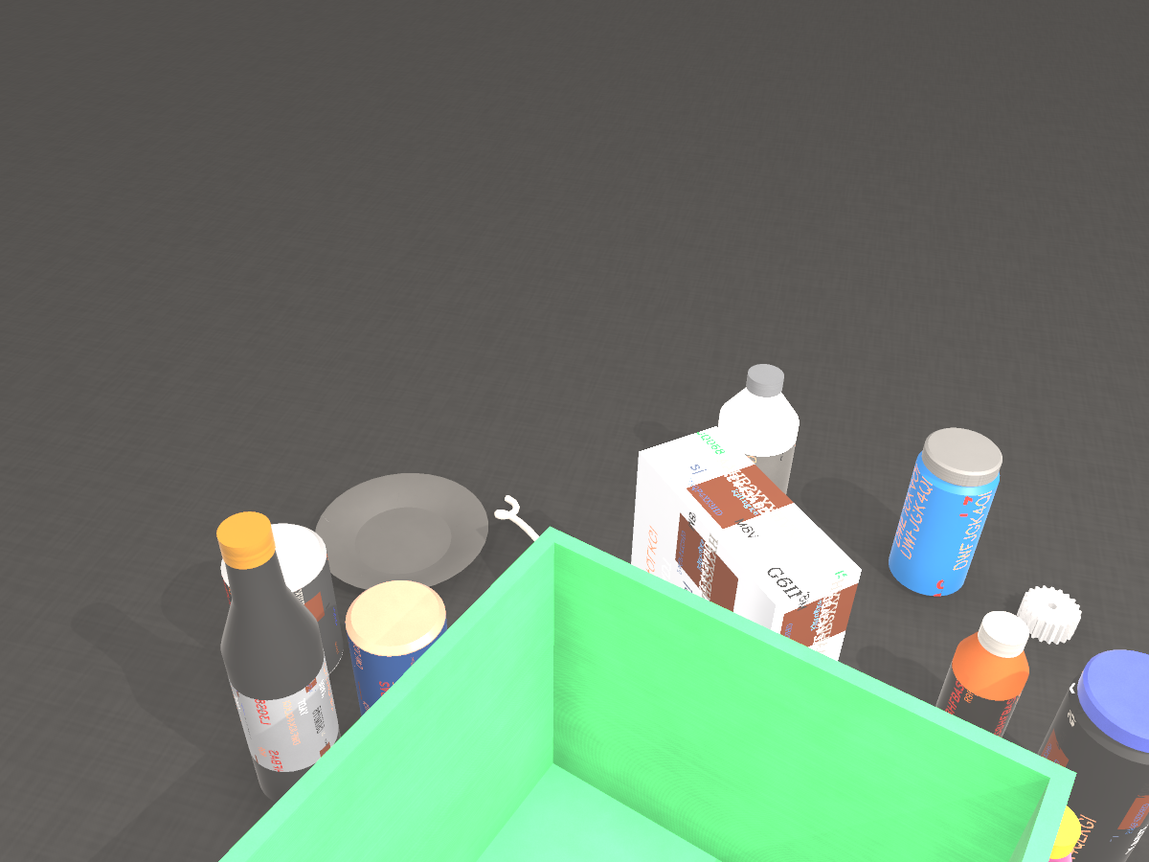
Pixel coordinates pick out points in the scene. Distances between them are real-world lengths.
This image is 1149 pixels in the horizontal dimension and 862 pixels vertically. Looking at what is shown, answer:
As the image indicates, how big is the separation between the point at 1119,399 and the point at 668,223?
59.1 cm

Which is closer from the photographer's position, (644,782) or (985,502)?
(644,782)

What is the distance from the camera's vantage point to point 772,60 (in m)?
1.920

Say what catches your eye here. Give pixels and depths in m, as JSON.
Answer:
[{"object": "bottle", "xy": [988, 673], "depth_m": 0.708}]

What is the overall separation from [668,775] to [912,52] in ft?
5.563

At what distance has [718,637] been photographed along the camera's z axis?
574 mm

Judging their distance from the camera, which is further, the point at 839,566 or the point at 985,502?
the point at 985,502

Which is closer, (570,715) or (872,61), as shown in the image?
(570,715)

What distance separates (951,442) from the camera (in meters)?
0.825

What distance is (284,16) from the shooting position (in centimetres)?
207.8

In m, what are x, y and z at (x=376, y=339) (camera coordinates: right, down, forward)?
(-0.221, -0.102, 1.175)

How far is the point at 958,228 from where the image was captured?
1.409 metres

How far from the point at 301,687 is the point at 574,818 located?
20.7cm

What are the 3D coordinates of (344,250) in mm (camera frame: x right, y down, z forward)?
(-292, -229, 1335)

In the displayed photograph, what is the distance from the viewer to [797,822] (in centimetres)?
62.1

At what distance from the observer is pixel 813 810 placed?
607 millimetres

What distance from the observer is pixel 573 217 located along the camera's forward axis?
4.646ft

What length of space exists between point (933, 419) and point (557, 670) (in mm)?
570
